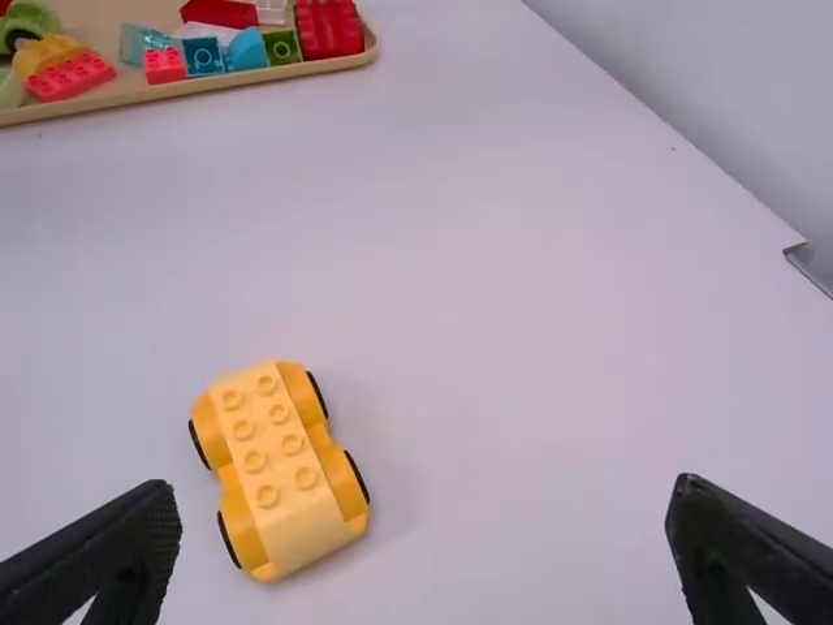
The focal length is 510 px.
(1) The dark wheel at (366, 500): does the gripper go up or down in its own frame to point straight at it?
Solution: down
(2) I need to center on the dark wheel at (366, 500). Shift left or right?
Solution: left
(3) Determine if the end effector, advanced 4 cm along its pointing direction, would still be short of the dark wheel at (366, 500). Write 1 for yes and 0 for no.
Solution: 1
